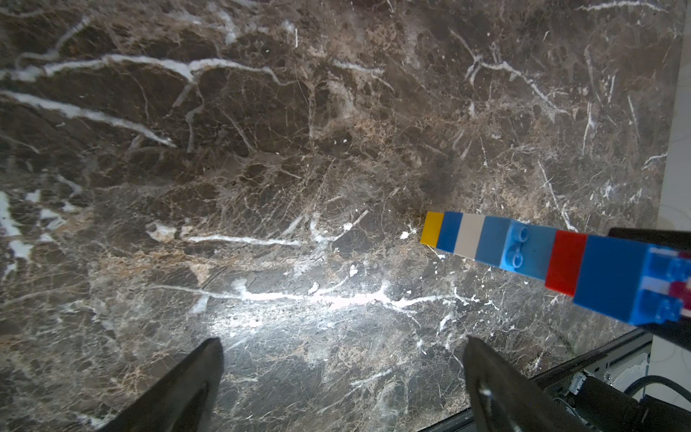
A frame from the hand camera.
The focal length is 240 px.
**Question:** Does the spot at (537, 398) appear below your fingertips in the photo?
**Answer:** Yes.

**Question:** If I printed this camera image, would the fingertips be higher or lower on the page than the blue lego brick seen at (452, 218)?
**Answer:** In the camera image, the fingertips appear lower than the blue lego brick seen at (452, 218).

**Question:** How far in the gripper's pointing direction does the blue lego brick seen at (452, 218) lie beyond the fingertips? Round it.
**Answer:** 12 centimeters forward.

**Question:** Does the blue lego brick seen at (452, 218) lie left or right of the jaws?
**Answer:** Looks like right.

